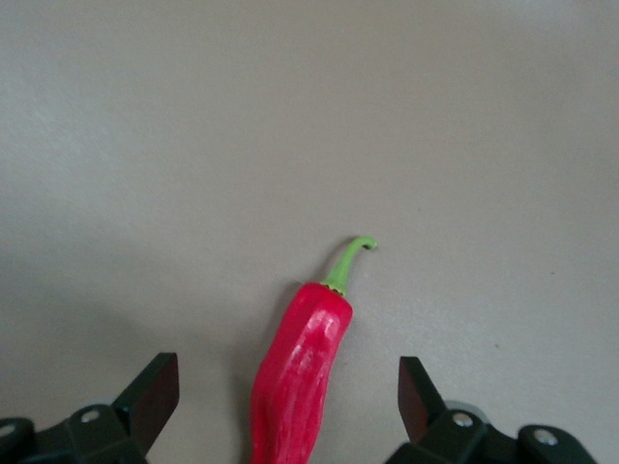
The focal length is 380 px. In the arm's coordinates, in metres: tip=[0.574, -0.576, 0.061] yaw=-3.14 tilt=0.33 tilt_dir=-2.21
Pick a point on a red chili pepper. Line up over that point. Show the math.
Red chili pepper: at (288, 391)
Going straight down, the gripper lands at: (281, 366)
Error right in the image ≈ 0.004 m
Error up in the image ≈ -0.013 m
Image right, in the arm's axes = (cos(yaw), sin(yaw)) = (cos(-3.14), sin(-3.14)) = (-1.000, -0.002)
Image up, in the arm's axes = (-sin(yaw), cos(yaw)) = (0.002, -1.000)
Move = error right × image right + error up × image up = 0.004 × (-1.000, -0.002) + (-0.013) × (0.002, -1.000) = (-0.004, 0.013) m
Target = tip + move = (0.574, -0.576) + (-0.004, 0.013) = (0.570, -0.563) m
Length of the move = √((-0.004)² + 0.013²) = 0.014 m
Lined up to begin with (within 0.02 m)? 0.014 < 0.02, so yes
